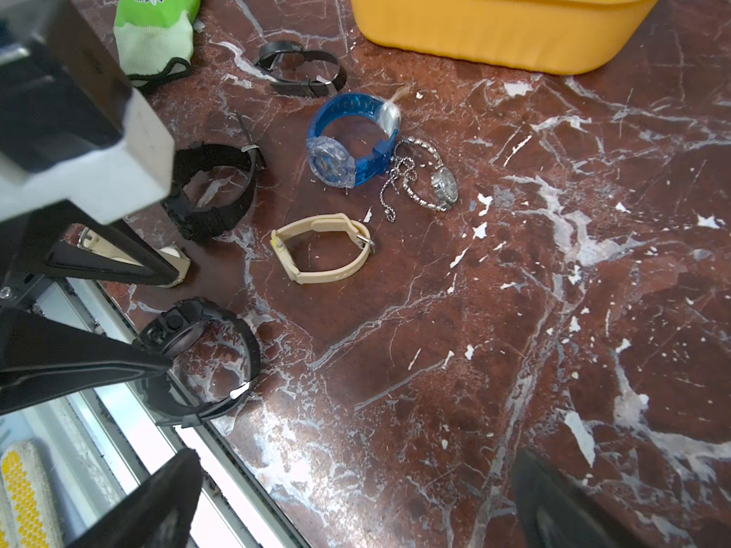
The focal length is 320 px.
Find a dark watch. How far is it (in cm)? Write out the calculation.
Location: (306, 88)
Endpoints: (258, 59), (345, 85)
Size in pixels = sqrt((345 - 258)^2 + (85 - 59)^2) = 91 px
Real size ≈ 7.8 cm
Depth = focal length * real size / size in pixels = 320 * 7.8 / 91 = 27.4 cm
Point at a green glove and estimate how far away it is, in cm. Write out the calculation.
Location: (153, 24)
Endpoints: (117, 44), (192, 44)
Size in pixels = 192 - 117 = 75 px
Real size ≈ 7.6 cm
Depth = focal length * real size / size in pixels = 320 * 7.6 / 75 = 32.4 cm
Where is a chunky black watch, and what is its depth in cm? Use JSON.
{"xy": [175, 330], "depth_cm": 19.0}
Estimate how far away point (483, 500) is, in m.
0.184
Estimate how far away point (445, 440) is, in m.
0.196
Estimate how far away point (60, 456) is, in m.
0.226
